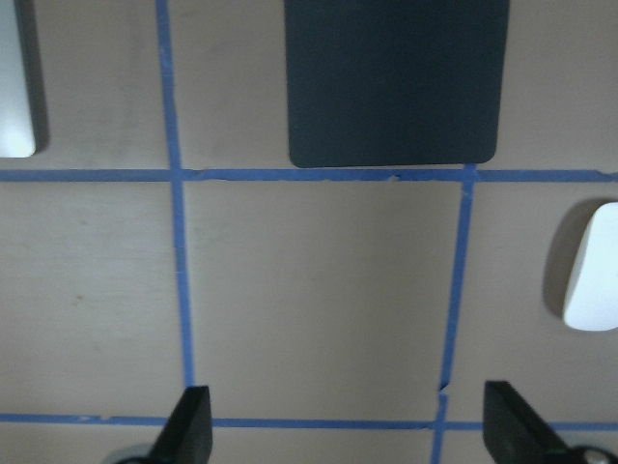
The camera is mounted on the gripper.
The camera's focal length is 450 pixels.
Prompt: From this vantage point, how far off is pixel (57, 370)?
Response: around 42.1 centimeters

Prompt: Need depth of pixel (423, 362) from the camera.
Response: around 41.3 centimeters

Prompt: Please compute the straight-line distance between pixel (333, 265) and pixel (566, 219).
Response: around 19.7 centimeters

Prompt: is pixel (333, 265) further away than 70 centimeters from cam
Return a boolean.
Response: false

